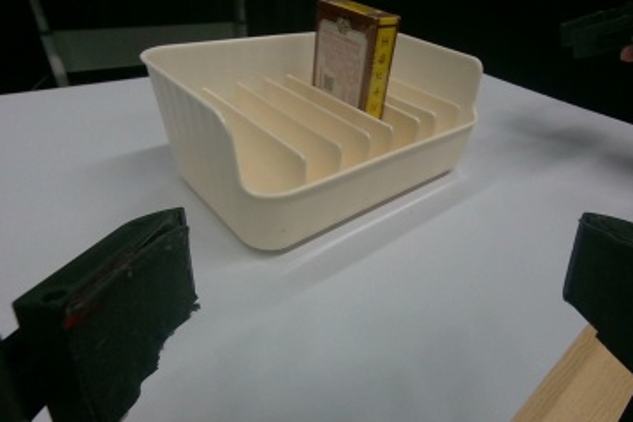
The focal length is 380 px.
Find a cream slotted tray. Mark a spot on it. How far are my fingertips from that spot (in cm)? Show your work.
Where the fingertips would meet: at (375, 236), depth: about 11.4 cm
Cream slotted tray: at (292, 162), depth: about 22.2 cm
Forward = object depth - fingertip depth = 22.2 - 11.4 = 10.8 cm
Right of the fingertips: about -3.9 cm
Down from the fingertips: about -3.6 cm
Straight-line distance = sqrt(forward^2 + right^2 + down^2) = sqrt(10.8^2 + (-3.9)^2 + (-3.6)^2) = 12.0 cm
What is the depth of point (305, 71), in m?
0.34
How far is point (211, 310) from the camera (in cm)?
20.3
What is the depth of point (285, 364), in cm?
18.2
